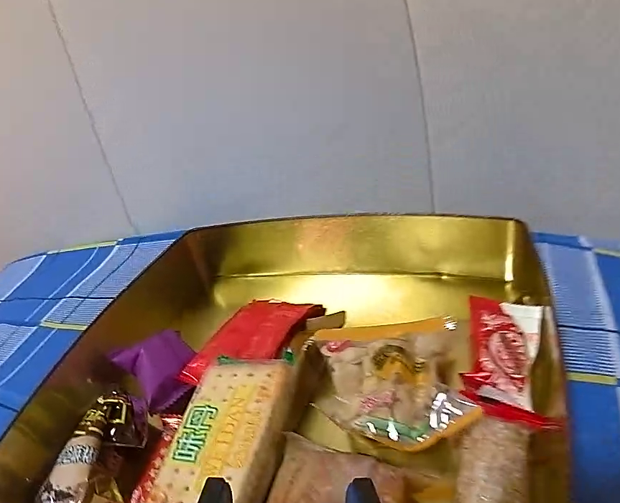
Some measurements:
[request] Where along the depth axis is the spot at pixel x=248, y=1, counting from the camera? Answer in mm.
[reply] The spot at pixel x=248, y=1 sits about 392 millimetres away.
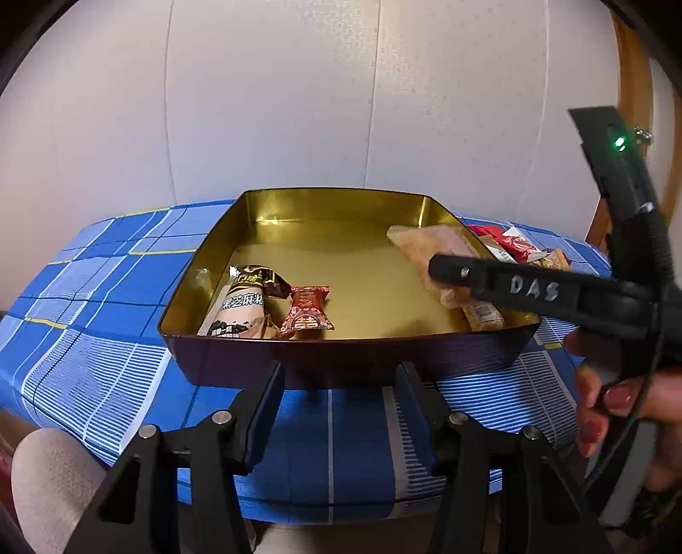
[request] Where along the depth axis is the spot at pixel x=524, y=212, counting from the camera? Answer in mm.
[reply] The spot at pixel x=524, y=212 sits about 508 millimetres away.
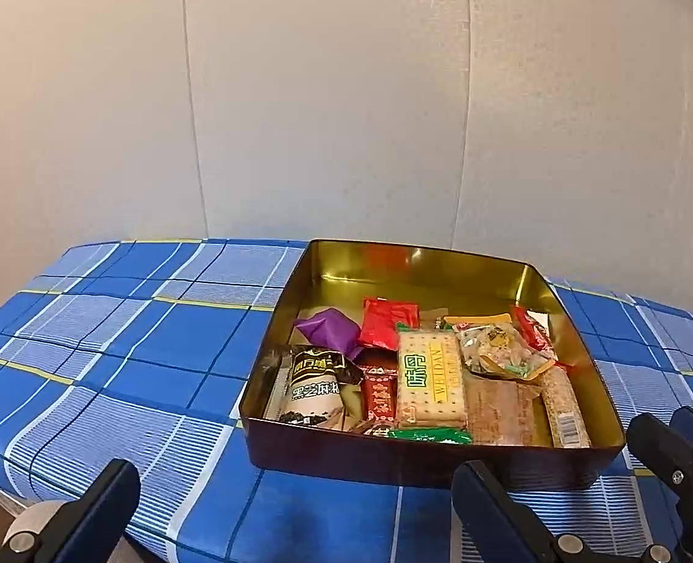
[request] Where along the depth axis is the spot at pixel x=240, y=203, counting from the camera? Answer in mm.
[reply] The spot at pixel x=240, y=203 sits about 569 millimetres away.
